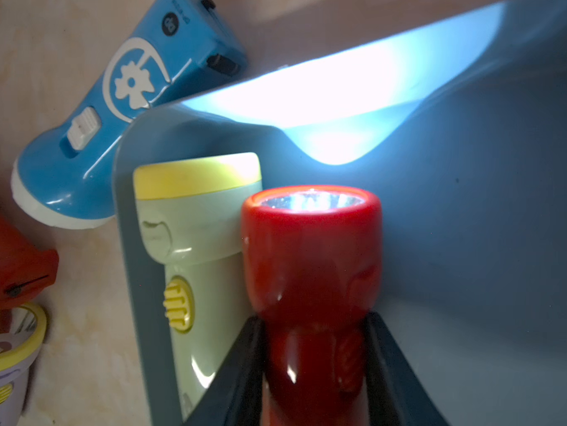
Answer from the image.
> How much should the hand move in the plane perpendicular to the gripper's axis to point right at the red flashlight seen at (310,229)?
0.1 inches left; 1.6 inches up
